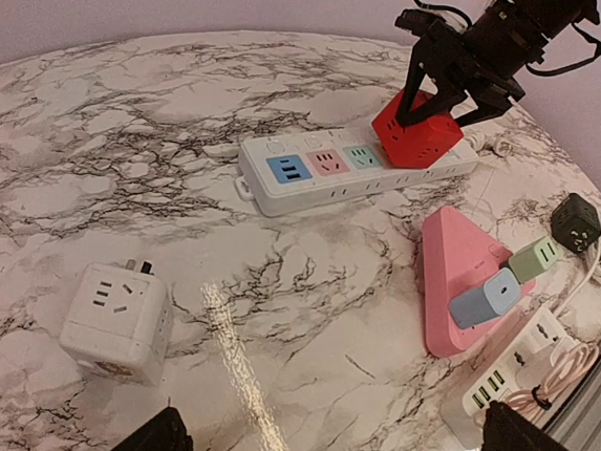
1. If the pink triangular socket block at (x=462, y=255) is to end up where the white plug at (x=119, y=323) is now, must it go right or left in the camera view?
left
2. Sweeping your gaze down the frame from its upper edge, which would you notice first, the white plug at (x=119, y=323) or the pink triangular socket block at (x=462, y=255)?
the pink triangular socket block
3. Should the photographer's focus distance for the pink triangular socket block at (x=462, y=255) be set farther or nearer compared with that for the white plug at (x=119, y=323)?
farther
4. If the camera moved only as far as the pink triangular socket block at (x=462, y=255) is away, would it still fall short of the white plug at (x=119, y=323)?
no
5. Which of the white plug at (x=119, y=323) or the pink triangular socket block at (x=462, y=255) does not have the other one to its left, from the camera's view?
the white plug
